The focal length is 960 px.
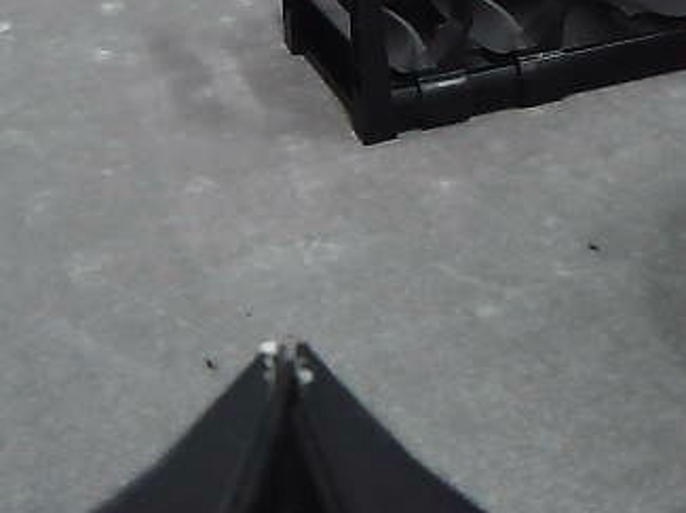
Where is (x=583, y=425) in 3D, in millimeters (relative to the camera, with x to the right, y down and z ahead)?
(70, 49, 289)

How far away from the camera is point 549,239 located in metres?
0.362

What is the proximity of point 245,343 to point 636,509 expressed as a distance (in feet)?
0.421

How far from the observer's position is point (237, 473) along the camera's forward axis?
0.094 metres

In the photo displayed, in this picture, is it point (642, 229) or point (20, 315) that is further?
point (642, 229)

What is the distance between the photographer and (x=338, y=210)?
0.382m

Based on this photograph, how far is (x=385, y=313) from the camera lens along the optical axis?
0.331 m

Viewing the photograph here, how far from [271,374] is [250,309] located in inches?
8.55

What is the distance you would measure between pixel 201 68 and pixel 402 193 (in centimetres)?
15.8

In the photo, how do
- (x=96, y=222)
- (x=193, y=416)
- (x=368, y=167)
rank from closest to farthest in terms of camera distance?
(x=193, y=416)
(x=96, y=222)
(x=368, y=167)

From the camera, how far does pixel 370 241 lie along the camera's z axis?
0.364 meters

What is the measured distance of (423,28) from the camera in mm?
501

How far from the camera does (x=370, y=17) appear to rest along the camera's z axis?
0.392 m

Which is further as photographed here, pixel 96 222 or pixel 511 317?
pixel 96 222

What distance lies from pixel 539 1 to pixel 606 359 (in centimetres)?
28.2

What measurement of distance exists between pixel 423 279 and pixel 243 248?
7.0 centimetres

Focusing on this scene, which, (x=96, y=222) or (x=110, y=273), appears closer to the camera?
(x=110, y=273)

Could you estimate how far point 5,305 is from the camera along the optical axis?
0.340 metres

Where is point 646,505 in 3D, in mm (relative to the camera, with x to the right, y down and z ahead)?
(80, 66, 267)

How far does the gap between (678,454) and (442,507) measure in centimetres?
21.1

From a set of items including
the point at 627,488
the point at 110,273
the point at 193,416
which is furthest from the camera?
the point at 110,273

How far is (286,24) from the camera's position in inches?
20.13

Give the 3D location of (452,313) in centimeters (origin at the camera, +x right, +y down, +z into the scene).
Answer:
(3.7, 1.9, 33.0)
